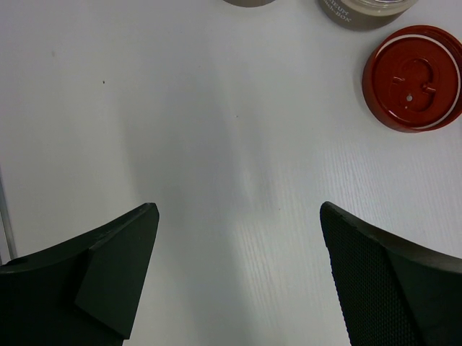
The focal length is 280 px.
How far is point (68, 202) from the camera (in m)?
0.308
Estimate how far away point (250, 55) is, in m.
0.316
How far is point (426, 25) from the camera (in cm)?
30.8
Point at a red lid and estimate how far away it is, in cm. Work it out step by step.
Position in the image: (411, 77)
Edges: (412, 27), (412, 131)
Size in pixels = 131 - 27 = 104 px
True size ≈ 11.6 cm
Distance = focal length × true size / size in pixels = 280 × 11.6 / 104 = 31.2 cm
